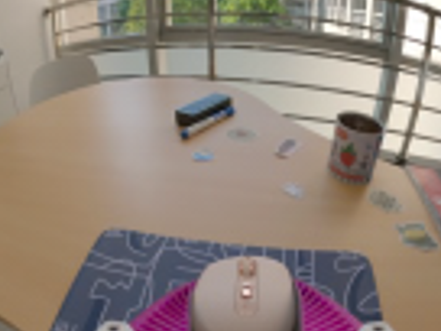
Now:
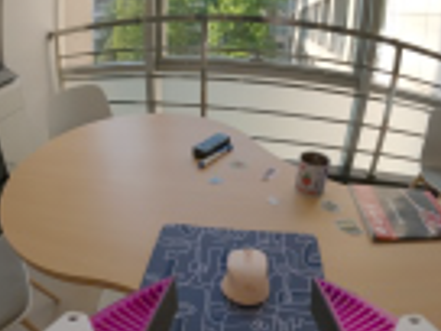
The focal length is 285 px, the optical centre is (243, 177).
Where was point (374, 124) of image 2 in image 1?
[406, 101]
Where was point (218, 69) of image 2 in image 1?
[228, 37]
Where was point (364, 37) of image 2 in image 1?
[393, 1]
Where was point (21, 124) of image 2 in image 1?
[6, 104]
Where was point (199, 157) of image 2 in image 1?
[184, 124]
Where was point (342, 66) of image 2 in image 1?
[369, 33]
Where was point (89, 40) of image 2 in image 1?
[85, 13]
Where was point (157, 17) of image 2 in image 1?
out of view
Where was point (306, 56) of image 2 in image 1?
[328, 21]
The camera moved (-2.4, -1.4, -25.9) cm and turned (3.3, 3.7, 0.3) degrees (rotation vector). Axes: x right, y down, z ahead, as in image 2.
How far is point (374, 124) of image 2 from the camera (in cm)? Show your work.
Match in image 1: (406, 101)
Lens distortion: too large to triangulate
Estimated depth ≈ 189.6 cm
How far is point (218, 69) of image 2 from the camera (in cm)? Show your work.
Match in image 1: (228, 37)
Lens distortion: too large to triangulate
Estimated depth ≈ 188.8 cm
